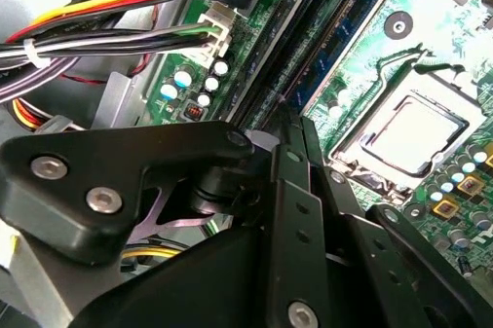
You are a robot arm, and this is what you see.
(1) Length of the square silver processor in centimetres?
Solution: 7.2 centimetres
